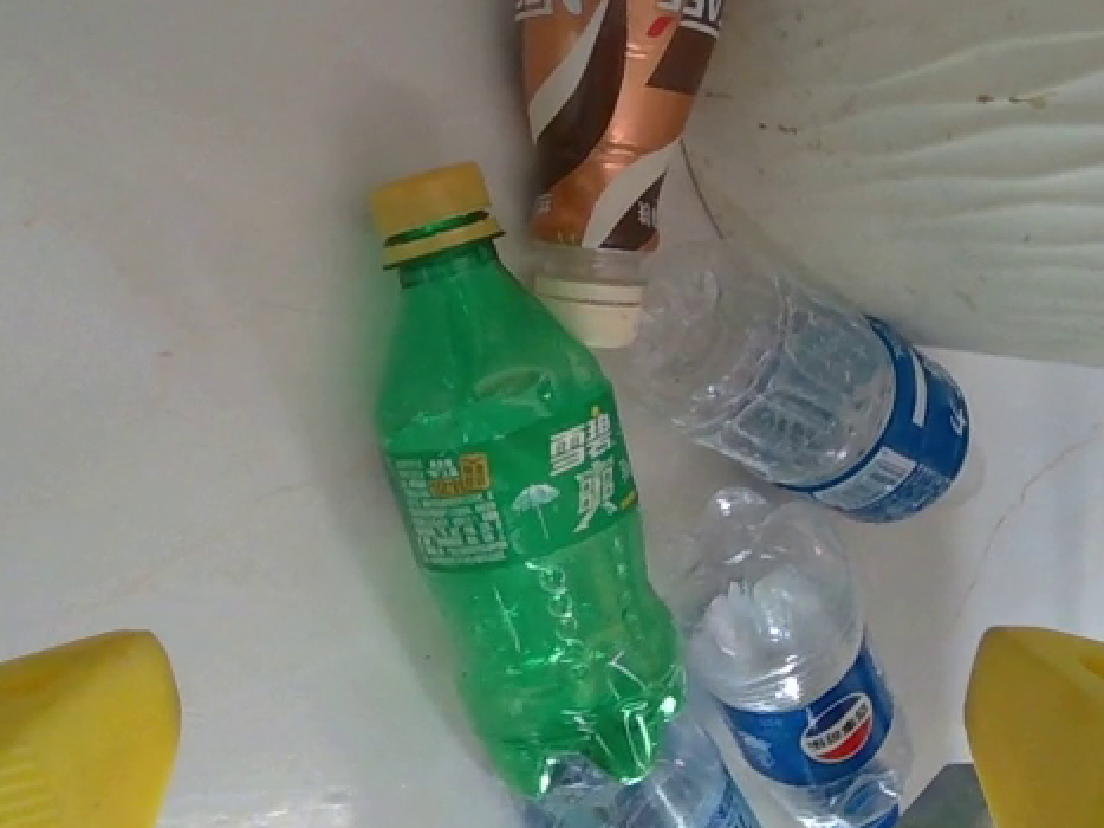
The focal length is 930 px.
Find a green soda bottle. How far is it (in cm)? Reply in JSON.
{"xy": [518, 502], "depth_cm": 22.1}
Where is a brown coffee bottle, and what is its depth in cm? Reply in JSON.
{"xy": [613, 3], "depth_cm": 24.0}
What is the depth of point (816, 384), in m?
0.271
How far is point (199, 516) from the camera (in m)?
0.230
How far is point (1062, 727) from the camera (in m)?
0.077
